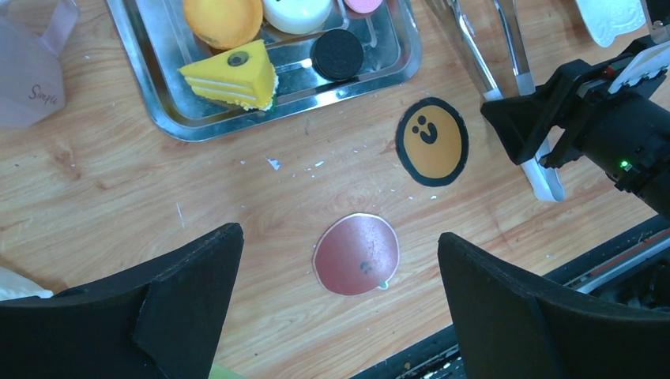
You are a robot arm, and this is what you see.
Would turning the camera left swing it away from or toward the pink mug?
Answer:
toward
For the shortest reach from an image edge to the pink mug, should the arm enter from the right or left edge?
Answer:
left
